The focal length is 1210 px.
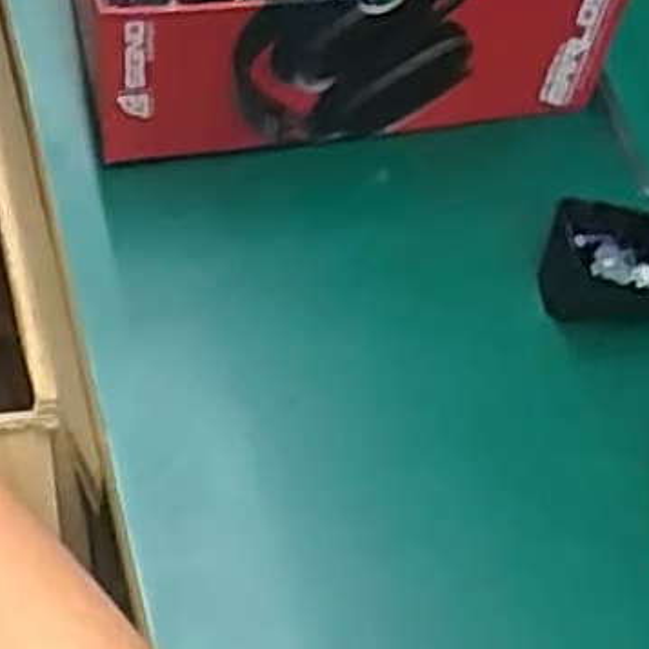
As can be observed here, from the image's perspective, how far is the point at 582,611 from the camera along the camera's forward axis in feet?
1.501

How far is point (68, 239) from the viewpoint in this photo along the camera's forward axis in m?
0.549

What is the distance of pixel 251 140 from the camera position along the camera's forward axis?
561mm

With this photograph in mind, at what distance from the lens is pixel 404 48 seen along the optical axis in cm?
53.0

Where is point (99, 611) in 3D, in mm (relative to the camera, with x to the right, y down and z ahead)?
(-67, 86, 360)

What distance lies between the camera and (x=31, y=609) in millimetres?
342

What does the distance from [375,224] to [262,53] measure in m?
0.095

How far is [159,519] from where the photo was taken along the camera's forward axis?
466 millimetres

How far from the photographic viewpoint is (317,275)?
53.5 centimetres

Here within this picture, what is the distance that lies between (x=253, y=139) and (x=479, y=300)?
12.7 cm

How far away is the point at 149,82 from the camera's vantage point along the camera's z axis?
0.518m

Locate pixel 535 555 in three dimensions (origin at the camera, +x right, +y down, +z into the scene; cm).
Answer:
(7.8, 8.6, 46.9)

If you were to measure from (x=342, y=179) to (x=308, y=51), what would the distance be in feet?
0.230

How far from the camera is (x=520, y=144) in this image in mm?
581

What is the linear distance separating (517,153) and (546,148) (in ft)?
0.044

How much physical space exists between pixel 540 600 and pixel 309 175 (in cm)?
22.0

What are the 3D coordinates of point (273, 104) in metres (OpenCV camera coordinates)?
(-0.023, -0.099, 0.544)

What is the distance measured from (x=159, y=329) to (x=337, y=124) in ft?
0.427
